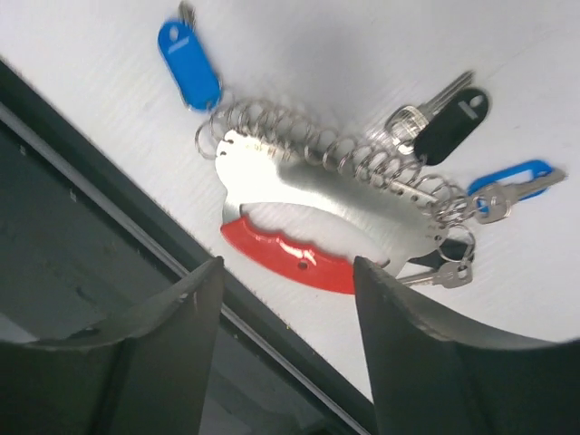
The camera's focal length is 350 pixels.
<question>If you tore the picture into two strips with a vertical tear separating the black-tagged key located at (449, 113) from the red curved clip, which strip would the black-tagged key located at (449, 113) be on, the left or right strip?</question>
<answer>Right.</answer>
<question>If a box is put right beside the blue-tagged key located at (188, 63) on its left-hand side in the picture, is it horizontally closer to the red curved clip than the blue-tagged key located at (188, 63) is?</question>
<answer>No.</answer>
